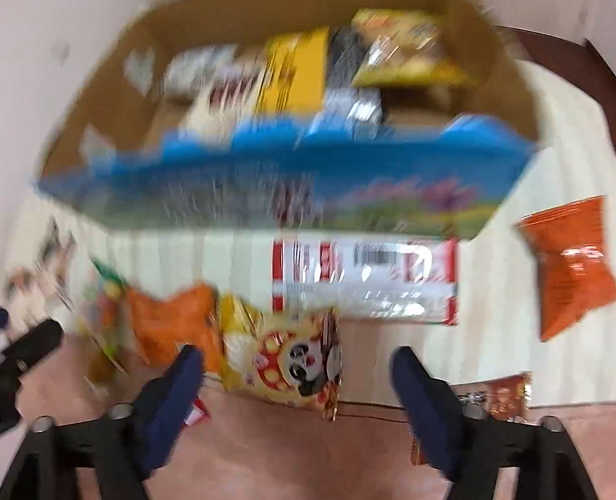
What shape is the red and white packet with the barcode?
It is a long rectangle.

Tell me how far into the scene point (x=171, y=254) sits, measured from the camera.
The depth is 263 millimetres.

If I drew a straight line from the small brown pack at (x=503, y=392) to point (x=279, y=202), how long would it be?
216 millimetres or so.

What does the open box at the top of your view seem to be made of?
Printed cardboard.

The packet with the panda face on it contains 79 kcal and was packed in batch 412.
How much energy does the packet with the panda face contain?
The packet with the panda face contains 79 kcal.

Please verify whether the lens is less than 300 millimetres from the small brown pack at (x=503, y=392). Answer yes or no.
Yes

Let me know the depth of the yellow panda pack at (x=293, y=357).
Roughly 201 millimetres from the viewpoint.

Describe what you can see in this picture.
Your gripper is over a pale surface where several colourful snack packets lie in front of an open cardboard box holding more packets.

